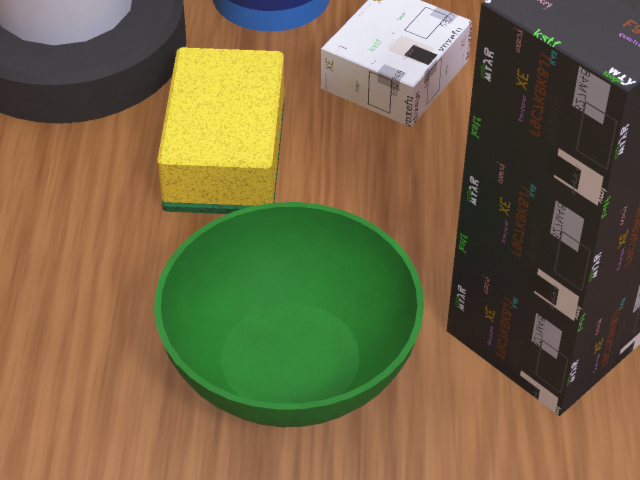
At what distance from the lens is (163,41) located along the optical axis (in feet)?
2.63

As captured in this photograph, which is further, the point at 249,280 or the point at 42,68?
the point at 42,68

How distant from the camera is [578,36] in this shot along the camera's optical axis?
1.806 ft

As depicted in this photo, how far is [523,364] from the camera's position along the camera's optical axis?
0.68 meters

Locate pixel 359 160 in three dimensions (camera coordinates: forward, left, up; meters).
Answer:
(0.787, -0.021, 0.041)

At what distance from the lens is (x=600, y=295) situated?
62.8cm

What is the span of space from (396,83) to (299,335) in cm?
15.9

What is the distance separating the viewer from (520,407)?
681 millimetres

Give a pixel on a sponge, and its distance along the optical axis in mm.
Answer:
(222,130), 748 mm

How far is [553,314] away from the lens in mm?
638

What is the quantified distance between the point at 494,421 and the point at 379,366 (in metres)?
0.06

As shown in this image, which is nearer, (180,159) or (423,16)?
(180,159)

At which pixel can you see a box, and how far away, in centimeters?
(395,57), 79.6 centimeters

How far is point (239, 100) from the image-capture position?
76.3cm

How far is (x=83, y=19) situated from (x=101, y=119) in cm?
5.5

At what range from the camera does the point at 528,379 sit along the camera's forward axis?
0.68 m

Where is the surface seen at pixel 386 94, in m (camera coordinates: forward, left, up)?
(0.796, -0.035, 0.077)

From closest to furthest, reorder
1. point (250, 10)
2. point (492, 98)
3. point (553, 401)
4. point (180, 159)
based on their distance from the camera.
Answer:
1. point (492, 98)
2. point (553, 401)
3. point (180, 159)
4. point (250, 10)

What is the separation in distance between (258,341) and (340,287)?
1.84 inches
